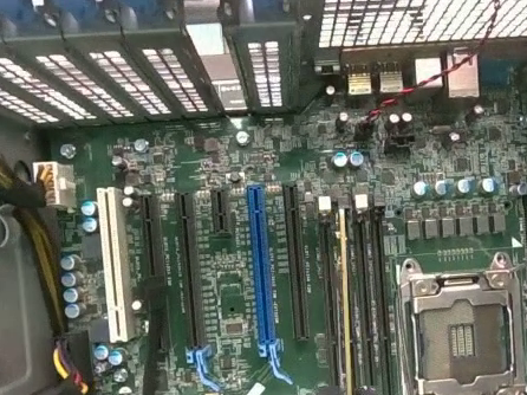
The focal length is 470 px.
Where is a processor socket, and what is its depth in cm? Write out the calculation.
Location: (459, 318)
Opposite edges: (398, 344), (523, 334)
Size in pixels = √((523 - 398)² + (344 - 334)²) = 125 px
Actual size ≈ 7.7 cm
Distance from the camera = focal length · actual size / size in pixels = 470 · 7.7 / 125 = 29.0 cm
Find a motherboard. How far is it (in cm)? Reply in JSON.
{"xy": [267, 264], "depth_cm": 27.1}
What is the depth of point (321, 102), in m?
0.274
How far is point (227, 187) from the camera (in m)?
0.273
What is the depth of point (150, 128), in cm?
27.1
